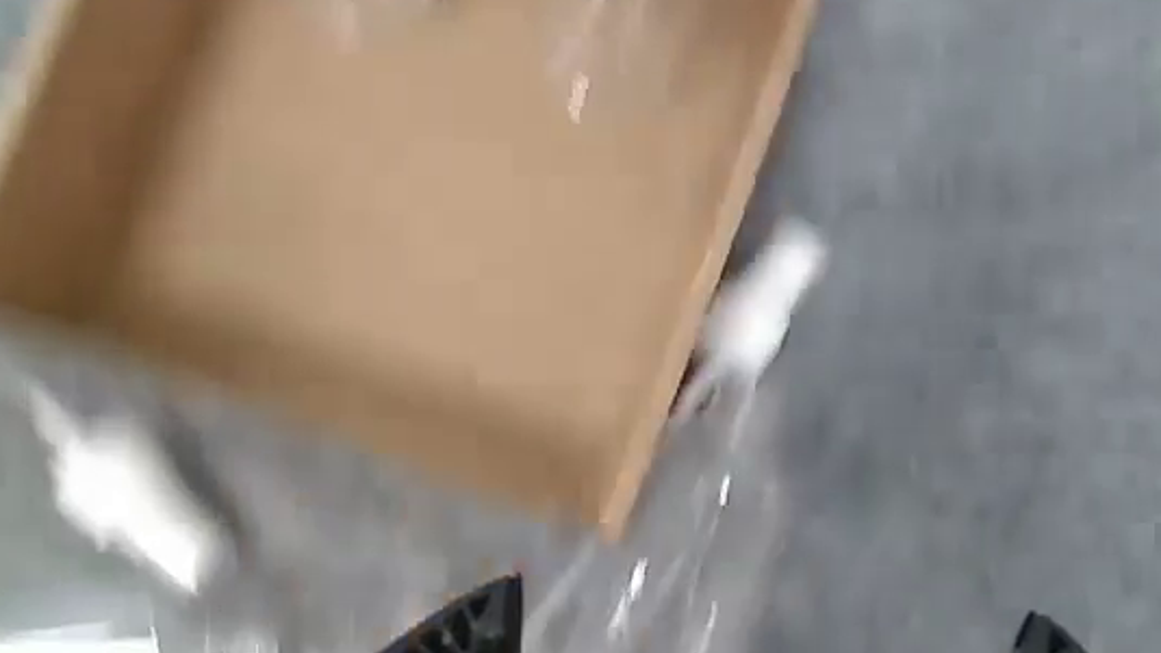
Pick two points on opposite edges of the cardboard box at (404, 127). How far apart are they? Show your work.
True size ≈ 15.7 cm
Edges: (43, 6), (733, 237)
Size in the image = √((733 − 43)² + (237 − 6)²) = 728 px
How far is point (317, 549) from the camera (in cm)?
25.4
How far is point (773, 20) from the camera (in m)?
0.269
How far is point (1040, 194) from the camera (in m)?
0.290
